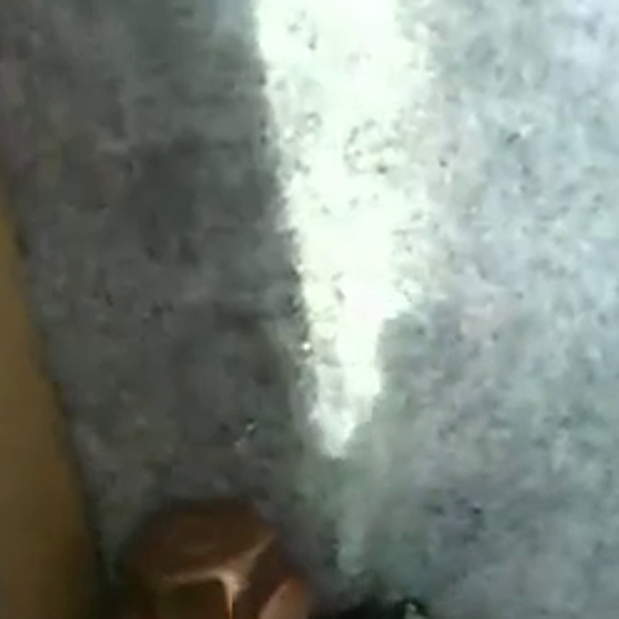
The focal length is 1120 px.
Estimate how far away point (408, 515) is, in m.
0.108
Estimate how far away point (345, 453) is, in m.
0.106
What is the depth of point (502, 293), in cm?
9.9
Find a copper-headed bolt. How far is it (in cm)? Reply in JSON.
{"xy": [208, 590], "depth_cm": 10.0}
